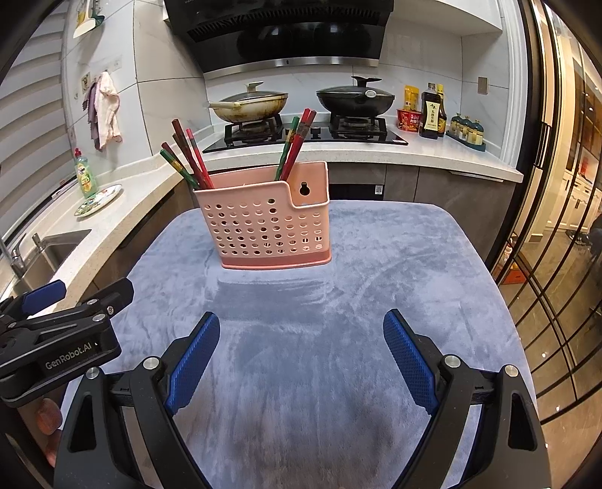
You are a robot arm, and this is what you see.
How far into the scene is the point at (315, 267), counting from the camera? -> I'd say 36.3cm.
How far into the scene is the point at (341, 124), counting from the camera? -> I'd say 86.4cm.
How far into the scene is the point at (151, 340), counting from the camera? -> I'd say 26.8cm.
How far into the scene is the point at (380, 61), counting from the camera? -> I'd say 84.6cm.
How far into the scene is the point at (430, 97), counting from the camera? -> I'd say 72.5cm.
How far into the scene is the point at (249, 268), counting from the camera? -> I'd say 36.9cm.
